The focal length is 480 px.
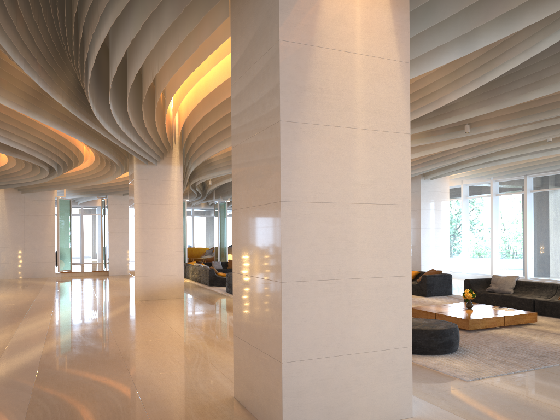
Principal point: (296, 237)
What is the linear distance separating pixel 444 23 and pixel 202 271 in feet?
42.9

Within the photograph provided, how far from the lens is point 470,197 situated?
58.3ft

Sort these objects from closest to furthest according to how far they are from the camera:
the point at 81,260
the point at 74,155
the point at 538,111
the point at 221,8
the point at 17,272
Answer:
the point at 221,8 < the point at 538,111 < the point at 74,155 < the point at 17,272 < the point at 81,260

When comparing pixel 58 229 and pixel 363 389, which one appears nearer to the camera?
pixel 363 389

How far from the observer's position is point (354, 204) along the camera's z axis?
4.03 meters

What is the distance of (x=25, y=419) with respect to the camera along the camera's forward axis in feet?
14.1

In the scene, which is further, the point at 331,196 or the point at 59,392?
the point at 59,392

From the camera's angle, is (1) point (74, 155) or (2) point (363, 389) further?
(1) point (74, 155)

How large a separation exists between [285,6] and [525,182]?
543 inches

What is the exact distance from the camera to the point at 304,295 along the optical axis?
12.6 feet

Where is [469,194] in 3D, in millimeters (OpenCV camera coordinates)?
(6377, -1609, 17908)

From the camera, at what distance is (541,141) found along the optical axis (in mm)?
10737

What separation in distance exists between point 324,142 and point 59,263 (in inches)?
777

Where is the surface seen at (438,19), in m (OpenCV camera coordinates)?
(1.37, -2.11, 4.69)

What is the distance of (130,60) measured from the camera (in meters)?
6.60

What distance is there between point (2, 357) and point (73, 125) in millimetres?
4305

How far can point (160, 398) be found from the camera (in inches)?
191

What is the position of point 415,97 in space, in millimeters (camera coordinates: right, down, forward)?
(1812, -2135, 7377)

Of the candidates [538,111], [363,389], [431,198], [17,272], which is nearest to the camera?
[363,389]

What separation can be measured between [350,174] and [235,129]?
140cm

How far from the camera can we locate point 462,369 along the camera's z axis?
5.75 metres

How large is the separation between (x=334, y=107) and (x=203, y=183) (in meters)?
17.2

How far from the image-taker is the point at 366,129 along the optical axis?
161 inches
